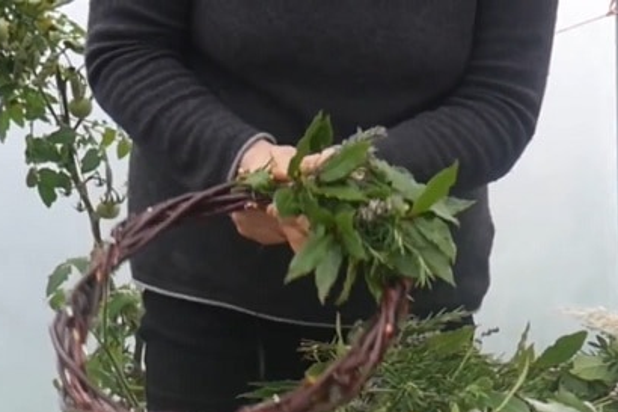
1. What is the maximum extent of the twisted vine wreath at column 333, row 249? [meters] Round it.
About 0.4 meters.
2. Tell me the distance from the viewpoint to the green foliage bundle at column 365, row 216. [meters] Round it.
About 1.6 meters.
3. The twisted vine wreath at column 333, row 249 — depth? [meters] Round it.
About 1.7 meters.
4. Looking at the picture, what's the actual width of the green foliage bundle at column 365, row 216? [meters] Round it.
About 0.2 meters.
